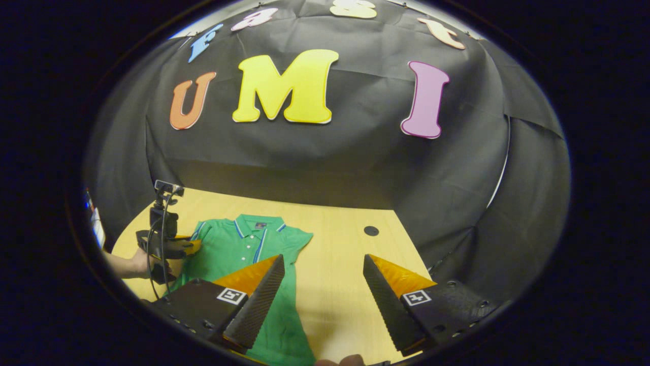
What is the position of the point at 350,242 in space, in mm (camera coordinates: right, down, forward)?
(74, 191, 467)

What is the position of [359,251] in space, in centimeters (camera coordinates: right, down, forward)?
(9.8, 21.2, 43.5)

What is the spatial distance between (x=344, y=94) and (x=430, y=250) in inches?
32.61

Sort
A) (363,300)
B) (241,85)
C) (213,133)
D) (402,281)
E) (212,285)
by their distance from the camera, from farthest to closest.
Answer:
(213,133) > (241,85) > (363,300) > (402,281) > (212,285)

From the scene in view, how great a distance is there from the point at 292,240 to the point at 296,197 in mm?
217

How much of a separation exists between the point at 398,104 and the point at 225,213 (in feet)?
2.352

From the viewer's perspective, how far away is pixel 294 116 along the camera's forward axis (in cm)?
44.4

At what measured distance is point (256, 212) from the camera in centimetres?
55.1

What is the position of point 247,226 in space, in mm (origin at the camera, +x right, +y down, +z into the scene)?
(-249, 142, 461)

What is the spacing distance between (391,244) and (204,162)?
2.533ft

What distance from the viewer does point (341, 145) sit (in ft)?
1.580

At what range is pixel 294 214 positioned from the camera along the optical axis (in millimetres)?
570

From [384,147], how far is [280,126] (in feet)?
1.102

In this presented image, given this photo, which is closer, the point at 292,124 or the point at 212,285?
the point at 212,285

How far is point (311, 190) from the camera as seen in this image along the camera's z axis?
591 mm

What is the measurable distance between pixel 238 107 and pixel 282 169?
0.987 feet

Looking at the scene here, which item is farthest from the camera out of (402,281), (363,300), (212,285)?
(363,300)

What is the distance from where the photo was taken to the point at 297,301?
0.270m

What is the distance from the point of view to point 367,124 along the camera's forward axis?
44.4 centimetres

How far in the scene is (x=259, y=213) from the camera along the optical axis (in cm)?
54.7

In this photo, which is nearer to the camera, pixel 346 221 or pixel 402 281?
pixel 402 281

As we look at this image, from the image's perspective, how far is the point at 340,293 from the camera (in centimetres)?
30.1
